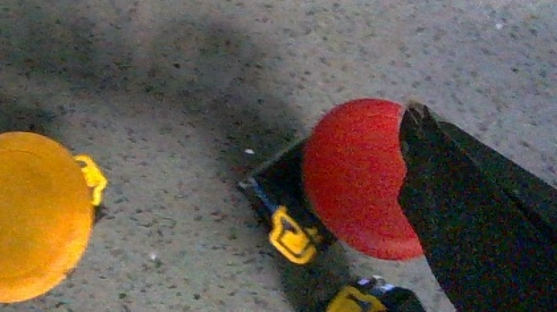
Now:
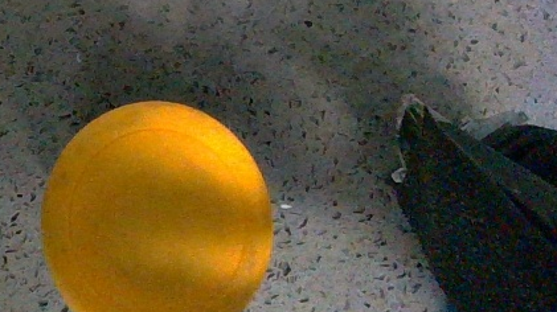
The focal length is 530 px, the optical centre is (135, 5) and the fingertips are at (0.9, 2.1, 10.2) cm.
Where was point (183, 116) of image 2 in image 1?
[32, 141]
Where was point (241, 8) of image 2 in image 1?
[123, 56]
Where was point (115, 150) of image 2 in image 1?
out of view
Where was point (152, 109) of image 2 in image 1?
[12, 137]
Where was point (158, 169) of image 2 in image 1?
[12, 177]
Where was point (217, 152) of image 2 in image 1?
[52, 163]
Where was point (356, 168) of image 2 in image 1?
[213, 179]
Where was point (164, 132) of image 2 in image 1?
[18, 152]
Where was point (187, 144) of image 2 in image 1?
[32, 159]
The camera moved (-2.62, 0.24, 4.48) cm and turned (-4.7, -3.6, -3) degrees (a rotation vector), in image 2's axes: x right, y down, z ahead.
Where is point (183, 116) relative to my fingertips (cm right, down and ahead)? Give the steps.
Same point in image 1: (32, 141)
Lens distortion: small
Corrected for the turn = (32, 141) rotated by (4.7, 3.6, 3) degrees = (62, 90)
Disparity in x = 62 - 183 = -121 px
Pixels from centre = 62 - 135 = -73 px
Depth = (focal length * move right - pixels from centre * move ahead) / disparity = (530 * (-2.62) - (-73) * 4.48) / (-121) = (-1388.6 - (-327.04)) / (-121) = -1061.56 / (-121) = 8.8 cm
Right of the camera = (x - centre x) * depth / focal length = (183 - 135) * 8.8 / 530 = 0.8 cm
Down from the camera = (y - centre y) * depth / focal length = (116 - 5) * 8.8 / 530 = 1.8 cm
Offset = (right, down, depth) - fingertips = (0.8, 1.8, 8.8) - (0.9, 2.1, 10.2) = (-0.1, -0.3, -1.4) cm
Between the fingers? yes
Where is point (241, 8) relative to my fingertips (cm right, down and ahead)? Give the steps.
Same point in image 1: (123, 56)
Lens distortion: small
Corrected for the turn = (123, 56) rotated by (4.7, 3.6, 3) degrees = (155, 13)
Disparity in x = 155 - 241 = -86 px
Pixels from centre = 155 - 135 = 20 px
Depth = (focal length * move right - pixels from centre * move ahead) / disparity = (530 * (-2.62) - 20 * 4.48) / (-86) = (-1388.6 - 89.6) / (-86) = -1478.2 / (-86) = 17.2 cm
Right of the camera = (x - centre x) * depth / focal length = (241 - 135) * 17.2 / 530 = 3.4 cm
Down from the camera = (y - centre y) * depth / focal length = (8 - 5) * 17.2 / 530 = 0.1 cm
Offset = (right, down, depth) - fingertips = (3.4, 0.1, 17.2) - (0.9, 2.1, 10.2) = (2.5, -2.0, 7.0) cm
Between the fingers? no
